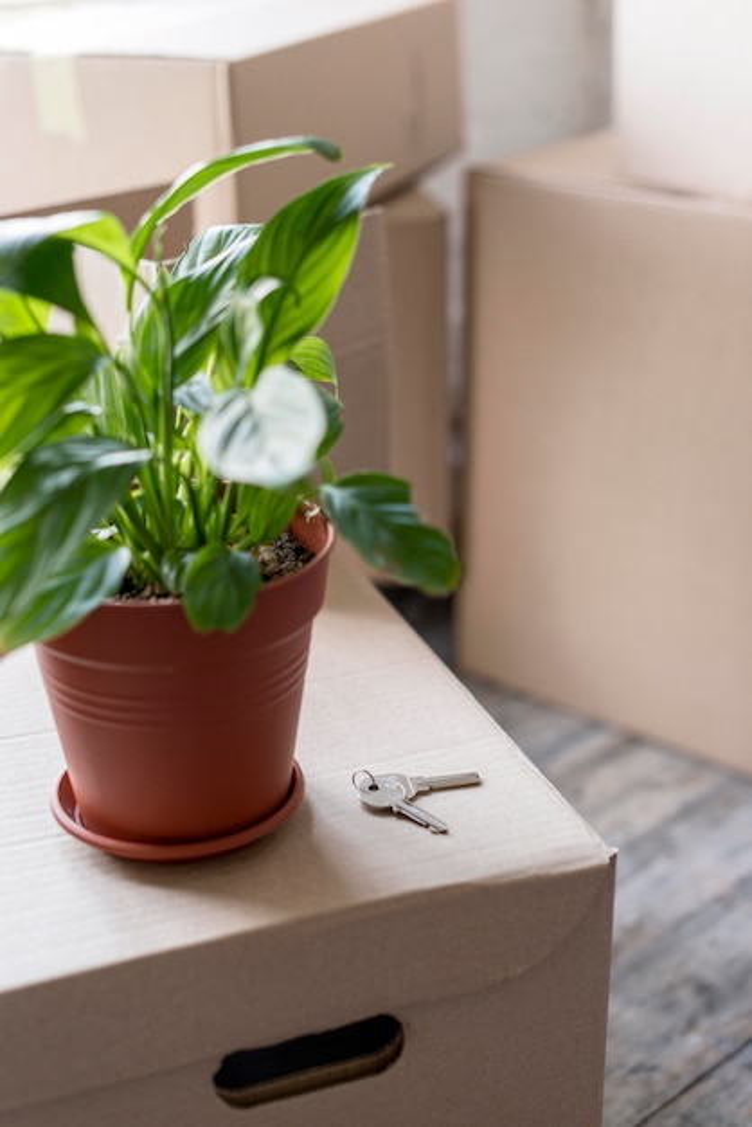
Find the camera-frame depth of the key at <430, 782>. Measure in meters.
Approximately 1.248 meters.

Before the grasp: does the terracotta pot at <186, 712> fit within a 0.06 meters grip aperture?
no

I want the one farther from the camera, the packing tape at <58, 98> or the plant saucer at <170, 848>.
The packing tape, I'd say.

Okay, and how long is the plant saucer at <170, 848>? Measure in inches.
close to 4.6 inches

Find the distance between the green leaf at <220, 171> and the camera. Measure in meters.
I'd say 1.131 meters.

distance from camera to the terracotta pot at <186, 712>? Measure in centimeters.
Close to 113.5 centimeters.

